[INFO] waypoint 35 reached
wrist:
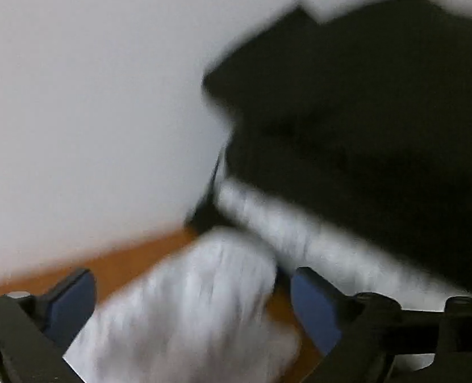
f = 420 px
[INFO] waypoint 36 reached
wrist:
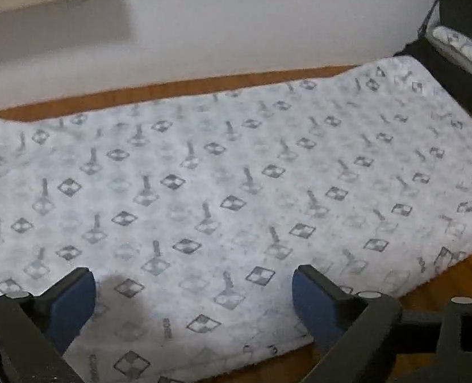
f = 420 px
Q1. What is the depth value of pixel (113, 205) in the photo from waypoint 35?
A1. 12.6 in.

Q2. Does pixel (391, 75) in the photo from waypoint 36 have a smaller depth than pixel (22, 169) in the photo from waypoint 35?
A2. Nope.

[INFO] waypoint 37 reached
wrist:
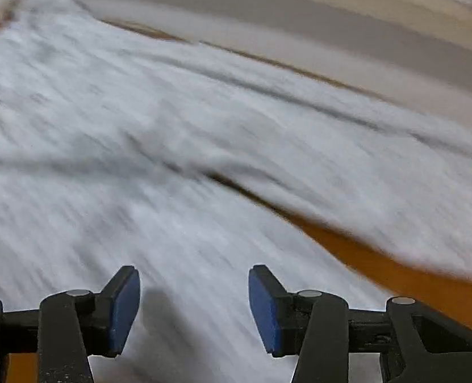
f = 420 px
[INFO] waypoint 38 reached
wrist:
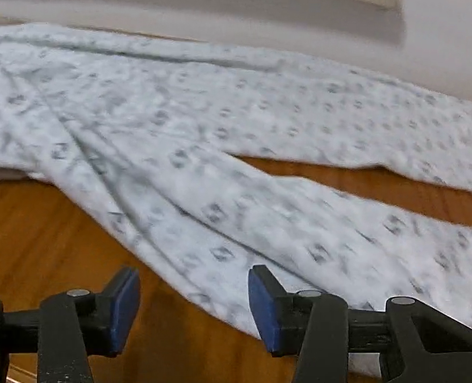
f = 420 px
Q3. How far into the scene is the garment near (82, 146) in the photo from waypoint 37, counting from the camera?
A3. 10.1 in.

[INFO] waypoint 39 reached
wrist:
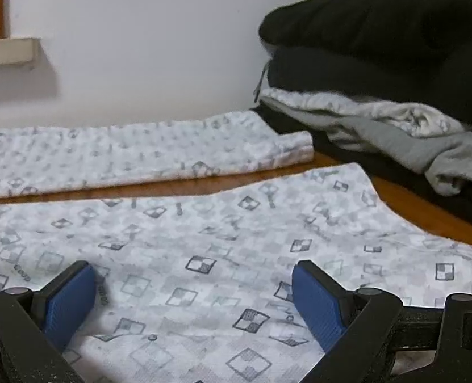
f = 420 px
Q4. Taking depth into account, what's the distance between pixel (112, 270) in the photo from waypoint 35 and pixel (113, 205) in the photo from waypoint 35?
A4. 2.0 in.

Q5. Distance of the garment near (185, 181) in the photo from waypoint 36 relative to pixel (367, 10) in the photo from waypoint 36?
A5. 9.8 in.

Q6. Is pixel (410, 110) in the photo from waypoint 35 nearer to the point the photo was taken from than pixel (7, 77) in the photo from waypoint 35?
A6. Yep.

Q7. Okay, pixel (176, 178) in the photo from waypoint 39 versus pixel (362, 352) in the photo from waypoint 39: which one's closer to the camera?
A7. Pixel (362, 352) in the photo from waypoint 39.

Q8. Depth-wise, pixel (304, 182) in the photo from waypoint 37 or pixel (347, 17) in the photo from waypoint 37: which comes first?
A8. Pixel (304, 182) in the photo from waypoint 37.

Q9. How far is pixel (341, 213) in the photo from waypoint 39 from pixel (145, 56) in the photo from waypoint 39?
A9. 13.9 in.

